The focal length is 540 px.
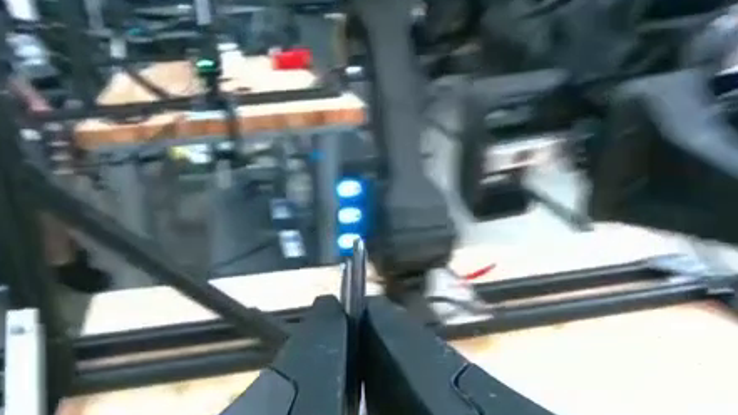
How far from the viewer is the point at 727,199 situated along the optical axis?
0.188m

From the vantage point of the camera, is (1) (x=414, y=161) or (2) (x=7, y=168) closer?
(2) (x=7, y=168)

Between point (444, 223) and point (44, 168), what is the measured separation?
37.0 centimetres

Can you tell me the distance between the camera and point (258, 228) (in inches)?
93.30

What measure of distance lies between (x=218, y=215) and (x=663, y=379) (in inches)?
86.14

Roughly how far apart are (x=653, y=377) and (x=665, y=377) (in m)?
0.011

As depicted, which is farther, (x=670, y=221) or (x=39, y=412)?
(x=39, y=412)

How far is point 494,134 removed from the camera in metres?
0.201

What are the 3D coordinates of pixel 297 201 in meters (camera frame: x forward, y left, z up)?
(2.548, 0.341, 0.027)

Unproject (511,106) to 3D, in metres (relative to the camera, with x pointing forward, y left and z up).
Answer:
(0.198, -0.049, 0.035)

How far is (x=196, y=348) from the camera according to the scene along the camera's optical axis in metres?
0.571

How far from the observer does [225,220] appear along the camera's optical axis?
2455 mm

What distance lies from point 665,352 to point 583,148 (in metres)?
0.472

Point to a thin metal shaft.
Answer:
[348,297]

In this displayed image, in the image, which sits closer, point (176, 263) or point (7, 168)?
point (7, 168)

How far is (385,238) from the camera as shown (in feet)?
1.729

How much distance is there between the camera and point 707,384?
548mm

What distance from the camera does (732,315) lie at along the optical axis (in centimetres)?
65.1
